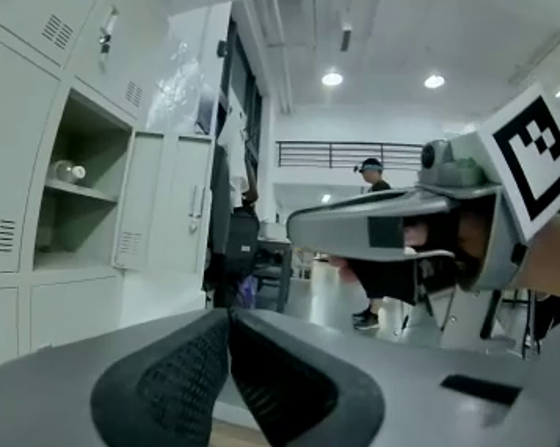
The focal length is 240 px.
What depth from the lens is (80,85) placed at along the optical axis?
37.4cm

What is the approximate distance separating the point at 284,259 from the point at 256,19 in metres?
4.590

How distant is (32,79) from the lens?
0.252 m

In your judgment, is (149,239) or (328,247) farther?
(149,239)

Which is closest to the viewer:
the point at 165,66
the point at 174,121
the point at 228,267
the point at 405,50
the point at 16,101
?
the point at 16,101

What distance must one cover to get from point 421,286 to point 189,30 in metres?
2.342

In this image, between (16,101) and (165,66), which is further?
(165,66)

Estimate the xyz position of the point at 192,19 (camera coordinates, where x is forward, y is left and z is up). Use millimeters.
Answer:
(1567, 705, 1826)

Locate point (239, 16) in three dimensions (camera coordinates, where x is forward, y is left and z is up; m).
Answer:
(3.399, 0.580, 3.814)

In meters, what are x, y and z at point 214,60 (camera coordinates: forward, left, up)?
(2.124, 0.646, 1.754)

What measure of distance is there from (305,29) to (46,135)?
593.7 cm

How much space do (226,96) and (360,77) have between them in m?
4.790

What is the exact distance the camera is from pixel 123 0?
416mm

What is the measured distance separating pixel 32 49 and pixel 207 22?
2.394 metres

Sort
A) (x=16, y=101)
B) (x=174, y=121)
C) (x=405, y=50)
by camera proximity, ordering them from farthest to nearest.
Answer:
(x=405, y=50)
(x=174, y=121)
(x=16, y=101)

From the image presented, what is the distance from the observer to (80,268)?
1.504 feet

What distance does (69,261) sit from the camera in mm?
504

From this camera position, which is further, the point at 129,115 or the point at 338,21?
the point at 338,21

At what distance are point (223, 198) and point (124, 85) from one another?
94.0cm

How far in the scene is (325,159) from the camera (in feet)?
23.020

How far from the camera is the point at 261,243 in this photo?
2245mm

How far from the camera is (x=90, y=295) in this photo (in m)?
0.494

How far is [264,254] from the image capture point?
2.553 meters
